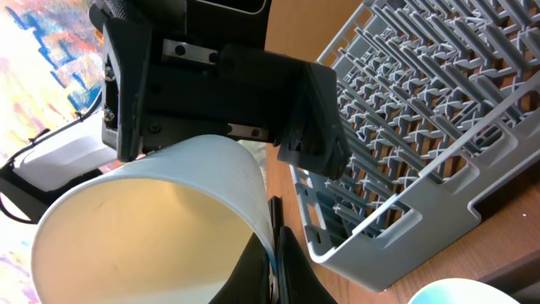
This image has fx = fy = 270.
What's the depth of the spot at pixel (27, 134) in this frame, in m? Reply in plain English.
The spot at pixel (27, 134) sits 0.988 m from the camera.
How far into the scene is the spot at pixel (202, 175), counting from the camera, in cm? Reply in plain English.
The z-distance from the camera to the spot at pixel (202, 175) is 7.7 cm.
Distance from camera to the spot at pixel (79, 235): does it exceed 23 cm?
no
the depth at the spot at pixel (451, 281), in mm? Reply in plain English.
From the viewpoint of this photo, the spot at pixel (451, 281) is 244 mm away.
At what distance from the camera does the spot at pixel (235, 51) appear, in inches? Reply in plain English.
Relative to the camera, the spot at pixel (235, 51) sits at a depth of 6.3 in.
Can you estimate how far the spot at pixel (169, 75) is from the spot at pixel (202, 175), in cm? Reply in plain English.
The spot at pixel (169, 75) lies at a distance from the spot at pixel (202, 175) of about 10.4 cm.
